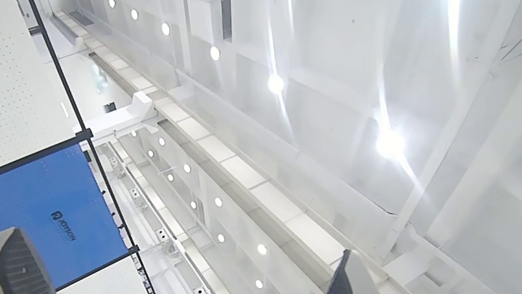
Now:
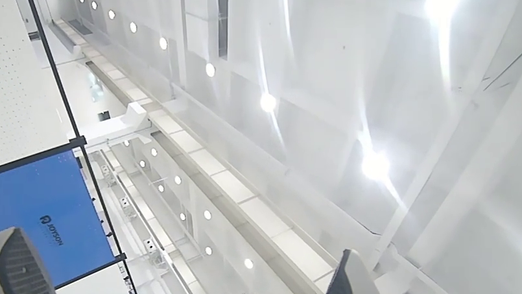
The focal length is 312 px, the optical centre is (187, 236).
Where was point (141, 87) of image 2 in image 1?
[145, 76]
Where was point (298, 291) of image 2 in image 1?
[313, 274]
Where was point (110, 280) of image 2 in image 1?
[124, 272]
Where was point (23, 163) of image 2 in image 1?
[31, 159]
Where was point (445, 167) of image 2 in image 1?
[463, 142]
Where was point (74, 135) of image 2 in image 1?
[80, 129]
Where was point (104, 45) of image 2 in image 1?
[106, 34]
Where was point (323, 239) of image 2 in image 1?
[337, 221]
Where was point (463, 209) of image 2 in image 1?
[484, 185]
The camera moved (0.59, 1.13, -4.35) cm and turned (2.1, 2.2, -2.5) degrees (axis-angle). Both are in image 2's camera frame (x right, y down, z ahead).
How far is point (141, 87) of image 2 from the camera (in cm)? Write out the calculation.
Match in image 1: (145, 76)
Lens distortion: small
Without the rotation = (145, 76) rotated by (-2.1, -2.2, 2.5) degrees = (140, 87)
Disparity in x = 140 - 141 = -1 px, too small to triangulate
Depth ≈ 1143.7 cm
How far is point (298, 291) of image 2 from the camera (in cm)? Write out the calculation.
Match in image 1: (313, 274)
Lens distortion: small
Without the rotation = (313, 274) rotated by (-2.1, -2.2, 2.5) degrees = (298, 290)
Disparity in y = 290 - 291 = -1 px, too small to triangulate
Depth ≈ 814.5 cm
